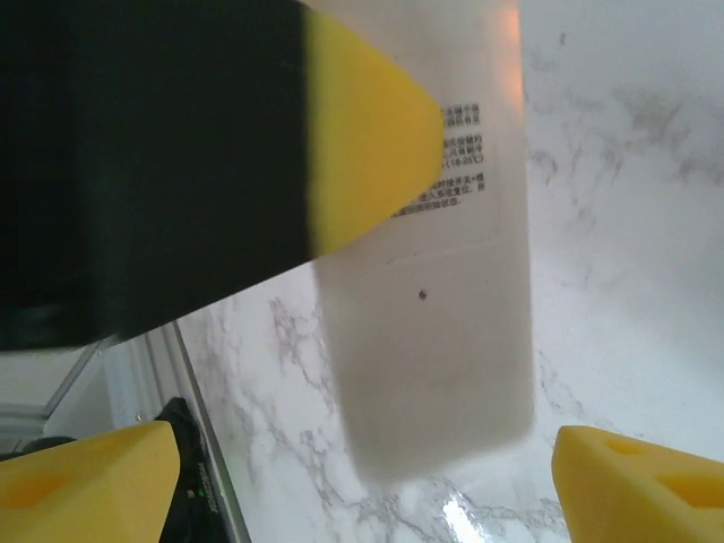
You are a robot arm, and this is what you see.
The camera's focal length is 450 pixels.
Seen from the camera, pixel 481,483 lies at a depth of 0.23 meters.
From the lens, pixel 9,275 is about 0.07 meters away.
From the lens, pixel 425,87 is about 0.09 meters away.
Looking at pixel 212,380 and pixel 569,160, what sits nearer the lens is pixel 569,160.
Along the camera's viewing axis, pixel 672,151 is 0.22 meters out.
